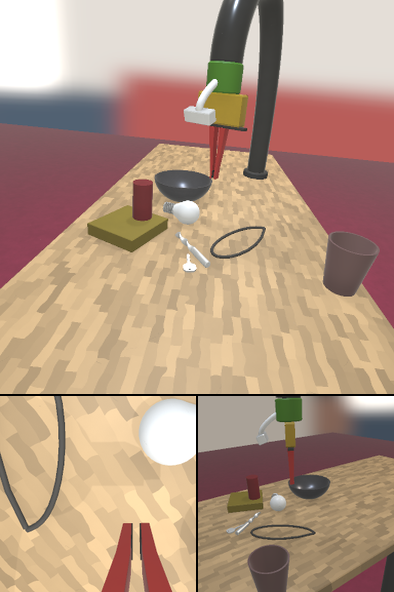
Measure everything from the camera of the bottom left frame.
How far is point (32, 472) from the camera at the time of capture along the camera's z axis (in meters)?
0.254

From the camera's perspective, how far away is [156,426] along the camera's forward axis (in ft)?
0.563

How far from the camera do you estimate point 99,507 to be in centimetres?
25.6

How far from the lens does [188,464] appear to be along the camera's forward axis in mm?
225

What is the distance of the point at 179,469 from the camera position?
22.8 centimetres

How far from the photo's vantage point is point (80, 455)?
239 millimetres

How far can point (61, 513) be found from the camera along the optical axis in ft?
0.870
